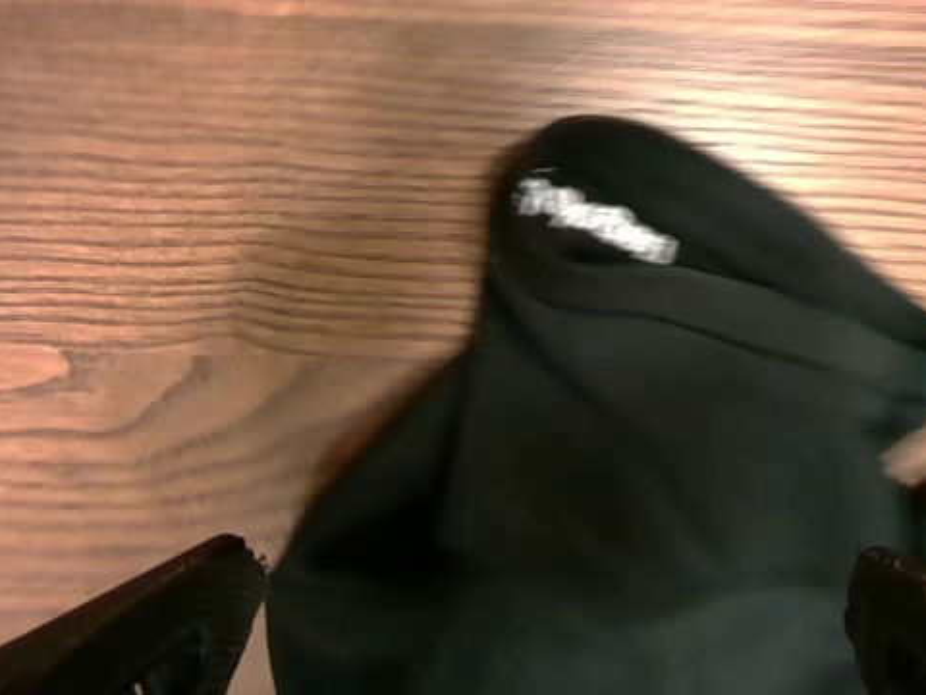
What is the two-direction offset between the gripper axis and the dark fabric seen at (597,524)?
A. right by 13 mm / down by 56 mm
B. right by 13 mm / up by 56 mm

A.

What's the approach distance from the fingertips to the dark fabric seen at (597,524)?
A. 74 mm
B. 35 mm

A.

